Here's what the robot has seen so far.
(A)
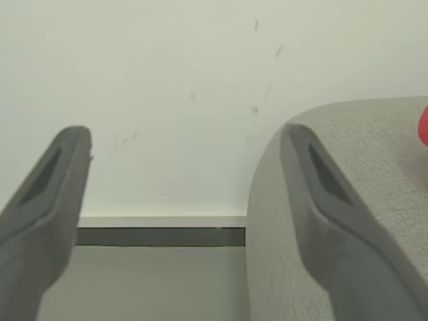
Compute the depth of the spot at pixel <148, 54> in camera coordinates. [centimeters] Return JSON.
{"estimate_cm": 66.1}
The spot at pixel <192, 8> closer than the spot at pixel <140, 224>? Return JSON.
{"estimate": true}
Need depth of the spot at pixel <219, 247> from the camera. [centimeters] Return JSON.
{"estimate_cm": 85.3}
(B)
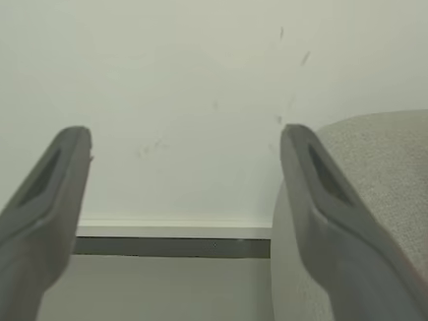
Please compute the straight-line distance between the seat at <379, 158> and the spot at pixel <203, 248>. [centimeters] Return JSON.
{"estimate_cm": 42.0}
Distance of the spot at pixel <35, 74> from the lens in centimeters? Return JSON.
{"estimate_cm": 66.9}
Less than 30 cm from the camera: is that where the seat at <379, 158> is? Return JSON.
{"estimate": false}
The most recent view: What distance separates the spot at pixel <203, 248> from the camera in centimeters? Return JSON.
{"estimate_cm": 80.0}
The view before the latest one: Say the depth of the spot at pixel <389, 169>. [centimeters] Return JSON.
{"estimate_cm": 41.5}
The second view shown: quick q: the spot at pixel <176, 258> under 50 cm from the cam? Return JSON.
{"estimate": false}
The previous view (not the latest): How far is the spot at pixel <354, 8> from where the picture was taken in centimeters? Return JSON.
{"estimate_cm": 62.2}
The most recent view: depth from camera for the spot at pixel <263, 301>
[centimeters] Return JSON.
{"estimate_cm": 75.3}
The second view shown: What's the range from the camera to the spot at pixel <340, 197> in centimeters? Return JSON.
{"estimate_cm": 9.3}
